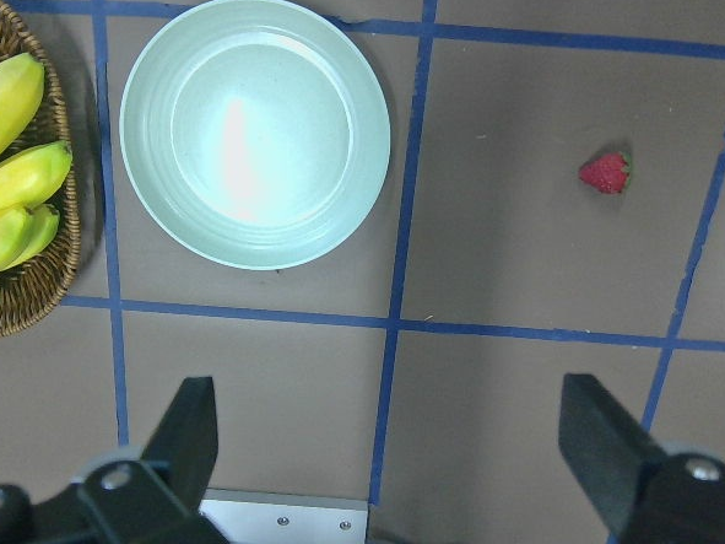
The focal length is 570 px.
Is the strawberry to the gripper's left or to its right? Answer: Right.
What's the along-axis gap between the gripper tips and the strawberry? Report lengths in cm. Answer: Approx. 27.6 centimetres.
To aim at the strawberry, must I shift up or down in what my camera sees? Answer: Up.
